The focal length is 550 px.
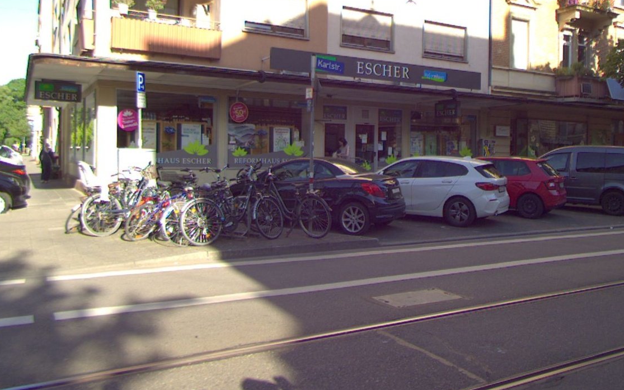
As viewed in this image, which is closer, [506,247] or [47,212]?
[506,247]

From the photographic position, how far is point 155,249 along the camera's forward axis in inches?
322

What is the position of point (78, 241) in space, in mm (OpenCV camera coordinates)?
(-3611, 681, 8885)

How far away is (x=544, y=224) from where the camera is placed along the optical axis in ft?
38.5

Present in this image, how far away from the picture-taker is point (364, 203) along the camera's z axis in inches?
409

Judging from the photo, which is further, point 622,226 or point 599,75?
point 599,75

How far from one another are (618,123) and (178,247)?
2631 cm

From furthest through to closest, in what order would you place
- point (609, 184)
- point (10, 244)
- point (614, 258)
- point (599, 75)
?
1. point (599, 75)
2. point (609, 184)
3. point (10, 244)
4. point (614, 258)

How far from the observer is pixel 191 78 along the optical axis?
1641cm

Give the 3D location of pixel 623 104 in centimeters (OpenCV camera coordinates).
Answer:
(1381, -382, 2343)

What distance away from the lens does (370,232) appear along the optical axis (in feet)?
33.9

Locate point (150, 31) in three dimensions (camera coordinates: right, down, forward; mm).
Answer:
(-4505, -4411, 15501)

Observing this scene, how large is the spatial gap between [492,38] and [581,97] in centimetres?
508

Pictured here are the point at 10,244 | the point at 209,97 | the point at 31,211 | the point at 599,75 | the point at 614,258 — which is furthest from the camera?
the point at 599,75

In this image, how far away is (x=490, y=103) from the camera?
73.9 ft

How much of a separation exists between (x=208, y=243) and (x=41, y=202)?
742 centimetres

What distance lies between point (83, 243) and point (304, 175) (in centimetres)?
359

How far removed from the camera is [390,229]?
10483 mm

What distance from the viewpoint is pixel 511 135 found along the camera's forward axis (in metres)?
24.2

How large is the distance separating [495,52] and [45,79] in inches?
663

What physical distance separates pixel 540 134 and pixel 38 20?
99.7 ft

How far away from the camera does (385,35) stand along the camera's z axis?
2005 centimetres
